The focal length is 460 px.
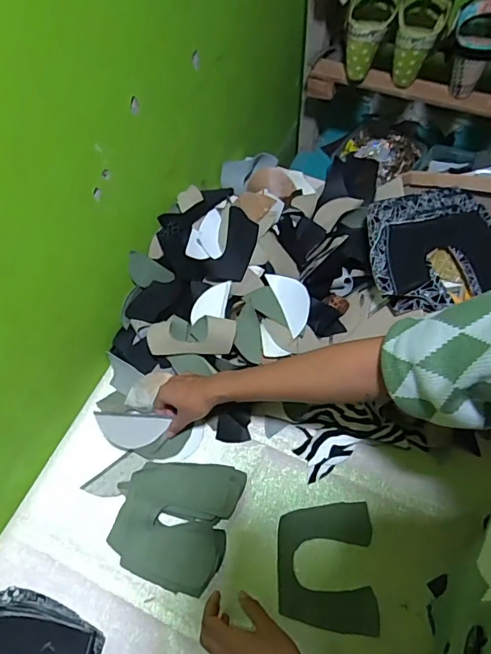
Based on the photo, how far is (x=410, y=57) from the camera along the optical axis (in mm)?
820

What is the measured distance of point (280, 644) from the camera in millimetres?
460

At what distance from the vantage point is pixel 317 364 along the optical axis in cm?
49.9

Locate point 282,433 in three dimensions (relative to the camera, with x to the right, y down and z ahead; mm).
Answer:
(54, 159, 678)

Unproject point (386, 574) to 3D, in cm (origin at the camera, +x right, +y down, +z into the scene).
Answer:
(18.1, 31.8, 58.3)

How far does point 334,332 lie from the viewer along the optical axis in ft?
2.345

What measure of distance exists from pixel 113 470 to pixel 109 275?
284 mm

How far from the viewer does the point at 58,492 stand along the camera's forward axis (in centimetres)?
64.2

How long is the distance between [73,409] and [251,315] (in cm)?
30.7

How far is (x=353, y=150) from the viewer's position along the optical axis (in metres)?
1.076

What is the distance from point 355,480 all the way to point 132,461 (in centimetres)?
32.2

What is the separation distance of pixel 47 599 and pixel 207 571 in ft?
0.710

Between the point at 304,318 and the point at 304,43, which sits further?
the point at 304,43

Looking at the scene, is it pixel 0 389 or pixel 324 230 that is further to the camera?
pixel 324 230

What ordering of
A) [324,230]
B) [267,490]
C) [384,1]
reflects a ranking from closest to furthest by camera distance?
1. [267,490]
2. [324,230]
3. [384,1]

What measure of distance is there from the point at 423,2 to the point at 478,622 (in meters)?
1.000

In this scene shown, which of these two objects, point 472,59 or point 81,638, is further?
point 472,59

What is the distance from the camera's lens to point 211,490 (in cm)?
63.1

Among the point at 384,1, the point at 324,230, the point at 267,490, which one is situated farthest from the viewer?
the point at 384,1

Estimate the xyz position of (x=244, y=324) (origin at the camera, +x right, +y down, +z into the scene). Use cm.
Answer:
(-0.3, -0.4, 71.8)

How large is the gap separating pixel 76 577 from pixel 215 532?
0.645 ft

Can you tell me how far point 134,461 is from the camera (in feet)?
2.167

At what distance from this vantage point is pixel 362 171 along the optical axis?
2.603 feet
